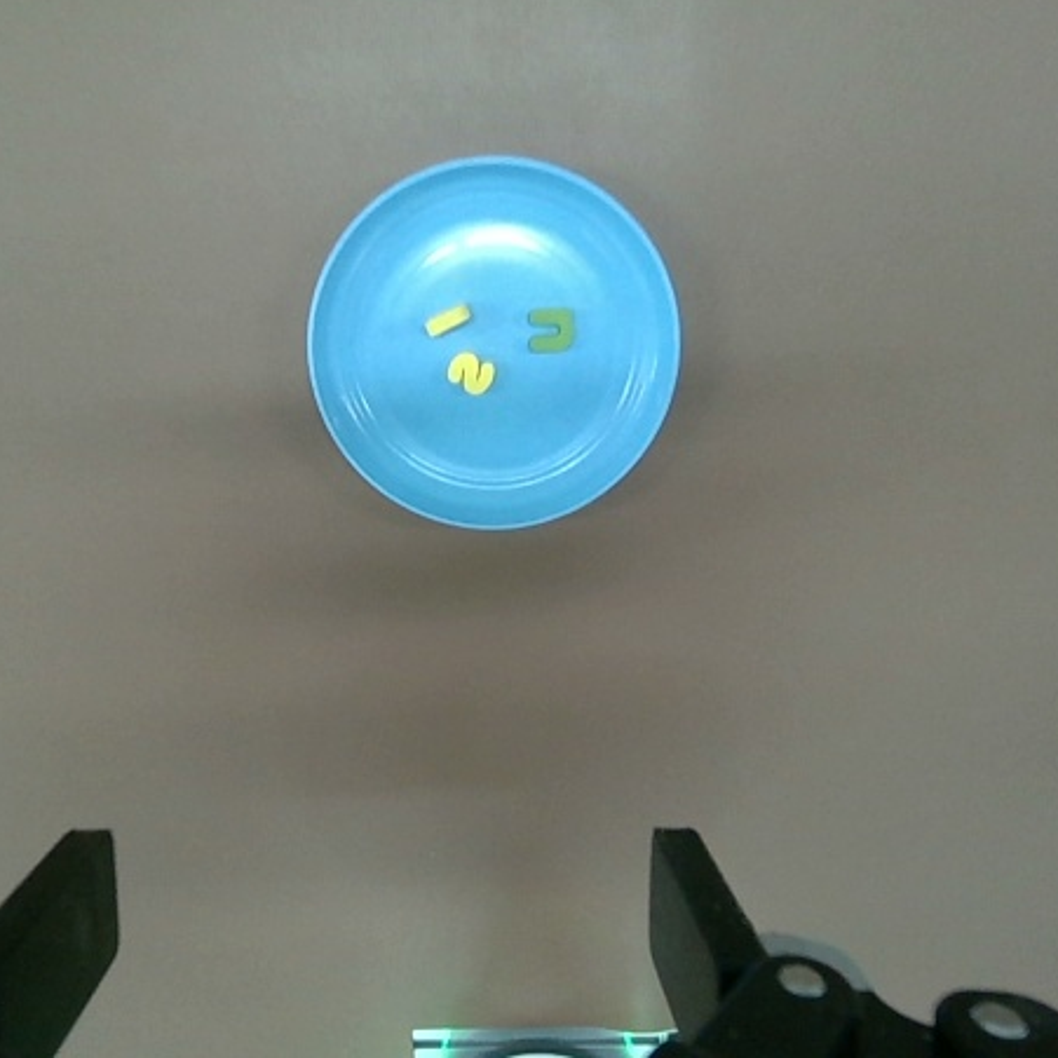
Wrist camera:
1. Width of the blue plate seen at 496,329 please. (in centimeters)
19.7cm
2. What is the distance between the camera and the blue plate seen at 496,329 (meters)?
0.497m
